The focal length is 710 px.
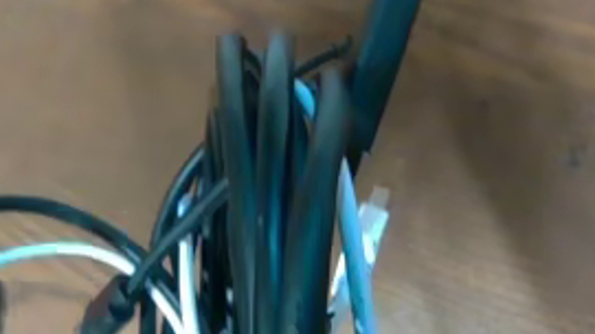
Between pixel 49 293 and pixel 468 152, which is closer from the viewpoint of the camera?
pixel 468 152

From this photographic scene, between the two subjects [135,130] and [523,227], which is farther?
[135,130]

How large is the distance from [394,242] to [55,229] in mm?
215

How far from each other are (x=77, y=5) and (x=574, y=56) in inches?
12.87

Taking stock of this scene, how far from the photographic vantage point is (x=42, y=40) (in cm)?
49.2

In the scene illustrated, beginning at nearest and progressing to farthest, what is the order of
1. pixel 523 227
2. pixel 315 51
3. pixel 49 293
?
pixel 523 227 → pixel 315 51 → pixel 49 293

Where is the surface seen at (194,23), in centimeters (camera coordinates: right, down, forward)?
(-6.5, -9.0, 43.9)

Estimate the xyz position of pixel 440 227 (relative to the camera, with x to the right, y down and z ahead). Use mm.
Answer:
(66, 28, 338)

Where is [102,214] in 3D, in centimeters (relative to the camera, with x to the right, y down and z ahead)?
(-11.7, 2.8, 42.3)

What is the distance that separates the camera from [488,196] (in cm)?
33.2

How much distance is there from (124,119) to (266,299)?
0.367 metres

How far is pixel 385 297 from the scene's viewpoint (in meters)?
0.338

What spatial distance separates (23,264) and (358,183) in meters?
0.222

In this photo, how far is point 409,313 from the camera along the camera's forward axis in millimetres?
331

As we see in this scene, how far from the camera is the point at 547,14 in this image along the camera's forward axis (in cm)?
34.7

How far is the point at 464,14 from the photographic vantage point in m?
0.365

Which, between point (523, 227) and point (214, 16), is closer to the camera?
point (523, 227)

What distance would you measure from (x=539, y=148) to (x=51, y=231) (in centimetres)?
28.7

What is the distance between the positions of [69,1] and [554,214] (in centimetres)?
35.3

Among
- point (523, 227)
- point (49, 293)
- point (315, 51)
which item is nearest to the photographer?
point (523, 227)

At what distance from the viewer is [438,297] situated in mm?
328

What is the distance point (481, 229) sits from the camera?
329 mm

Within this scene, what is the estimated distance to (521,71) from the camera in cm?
34.4
